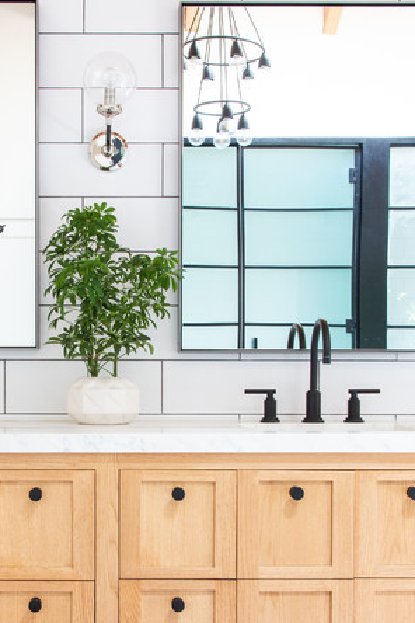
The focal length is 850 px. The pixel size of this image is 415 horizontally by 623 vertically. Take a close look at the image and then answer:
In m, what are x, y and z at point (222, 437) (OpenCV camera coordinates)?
(0.03, 0.29, 1.93)

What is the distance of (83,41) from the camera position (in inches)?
99.9

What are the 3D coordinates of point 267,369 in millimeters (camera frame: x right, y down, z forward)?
(174, 177, 2553)

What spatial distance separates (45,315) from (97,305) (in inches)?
14.0

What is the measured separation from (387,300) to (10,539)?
52.1 inches

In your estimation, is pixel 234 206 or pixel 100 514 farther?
pixel 234 206

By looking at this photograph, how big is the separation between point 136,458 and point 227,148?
1.05 meters

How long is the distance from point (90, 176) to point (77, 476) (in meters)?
0.99

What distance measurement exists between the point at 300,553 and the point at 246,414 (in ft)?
2.07

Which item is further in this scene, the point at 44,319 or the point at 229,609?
the point at 44,319

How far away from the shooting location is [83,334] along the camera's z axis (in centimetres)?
220

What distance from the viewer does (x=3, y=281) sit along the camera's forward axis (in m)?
2.45

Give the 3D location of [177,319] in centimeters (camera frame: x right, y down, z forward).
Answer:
(-9, 3, 251)

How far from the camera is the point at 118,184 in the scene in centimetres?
253

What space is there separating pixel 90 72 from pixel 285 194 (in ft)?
2.17

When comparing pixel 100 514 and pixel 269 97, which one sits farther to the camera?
pixel 269 97

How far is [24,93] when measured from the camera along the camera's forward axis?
2.48 metres

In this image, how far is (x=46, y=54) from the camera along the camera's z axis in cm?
252

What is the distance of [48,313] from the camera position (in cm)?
247

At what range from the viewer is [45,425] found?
7.50 feet

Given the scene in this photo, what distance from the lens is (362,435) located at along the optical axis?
1969mm
